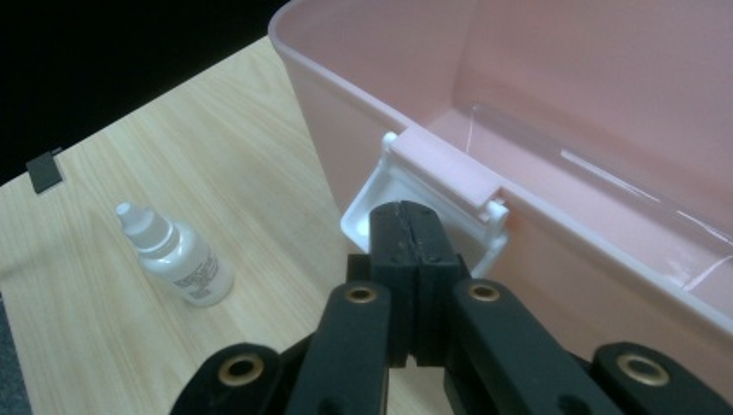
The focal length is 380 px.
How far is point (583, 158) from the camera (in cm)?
25.2
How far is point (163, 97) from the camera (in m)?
0.350
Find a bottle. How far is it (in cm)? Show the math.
Location: (177, 258)
Endpoints: (149, 271), (192, 229)
Size in pixels = √((192 - 149)² + (271 - 229)²) = 60 px
Actual size ≈ 2.9 cm
Depth = focal length · actual size / size in pixels = 380 · 2.9 / 60 = 18.4 cm
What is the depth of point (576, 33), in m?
0.220
